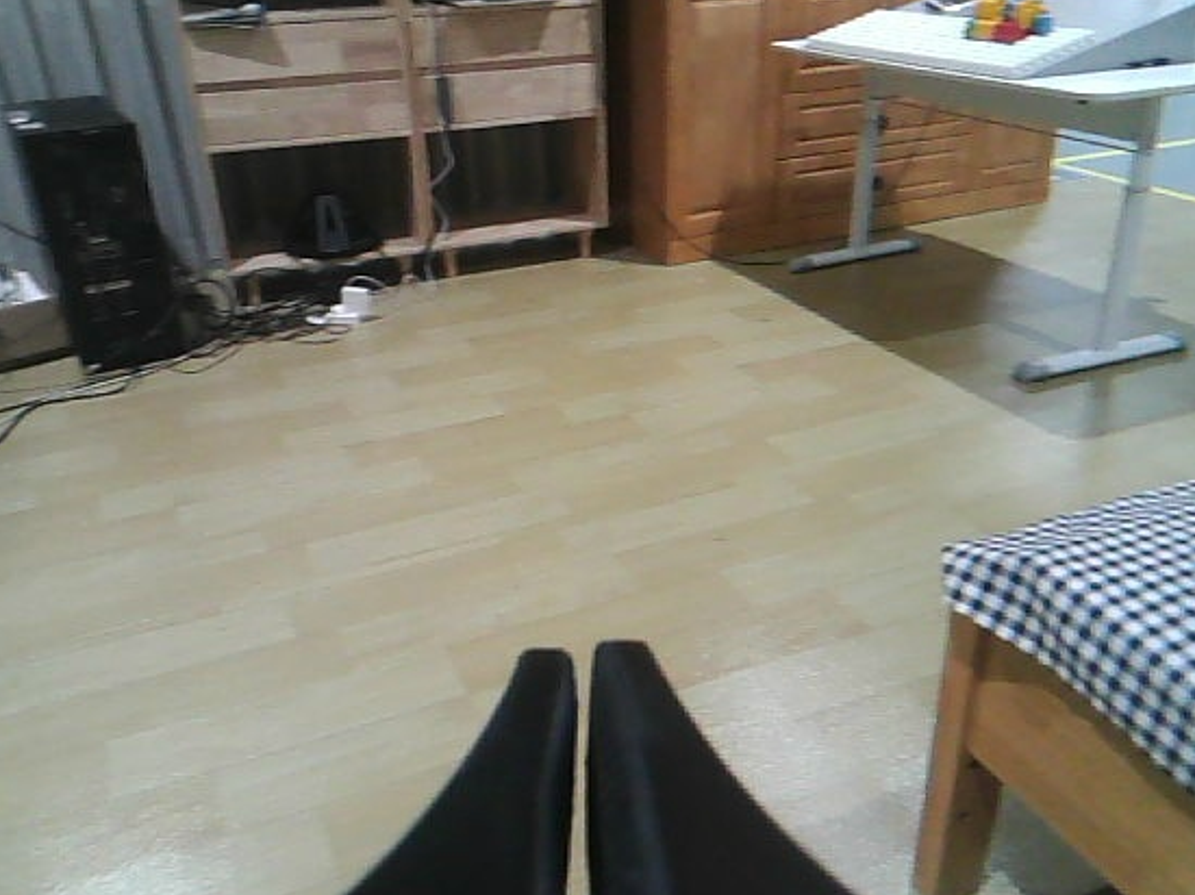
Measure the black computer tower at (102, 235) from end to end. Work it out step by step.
Actual span ≈ 67.3 cm
Edges: (64, 100), (139, 363)
Span in the image = sqrt((139 - 64)^2 + (363 - 100)^2) = 273 px
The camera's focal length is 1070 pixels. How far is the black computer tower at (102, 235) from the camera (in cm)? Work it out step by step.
Distance from the camera = focal length * actual span / span in the image = 1070 * 67.3 / 273 = 263.8 cm
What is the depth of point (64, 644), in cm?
168.7
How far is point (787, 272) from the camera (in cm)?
325.5
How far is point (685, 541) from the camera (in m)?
1.91
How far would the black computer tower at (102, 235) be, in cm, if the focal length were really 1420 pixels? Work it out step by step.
Distance from the camera = focal length * actual span / span in the image = 1420 * 67.3 / 273 = 350.1 cm
